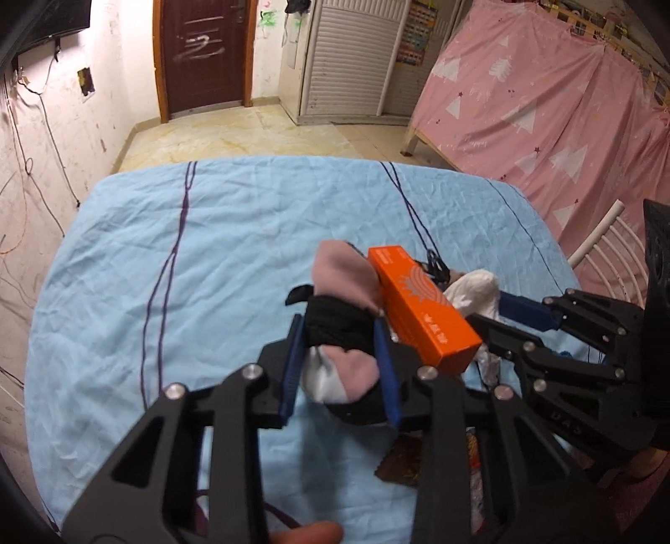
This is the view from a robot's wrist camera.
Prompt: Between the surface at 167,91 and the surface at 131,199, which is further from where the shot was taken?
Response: the surface at 167,91

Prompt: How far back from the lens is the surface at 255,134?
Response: 1695 mm

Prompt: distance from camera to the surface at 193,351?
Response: 123 mm

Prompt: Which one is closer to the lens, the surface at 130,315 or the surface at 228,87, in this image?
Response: the surface at 130,315

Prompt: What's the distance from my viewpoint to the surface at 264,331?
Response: 140 mm

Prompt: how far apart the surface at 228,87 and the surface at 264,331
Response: 2543 mm

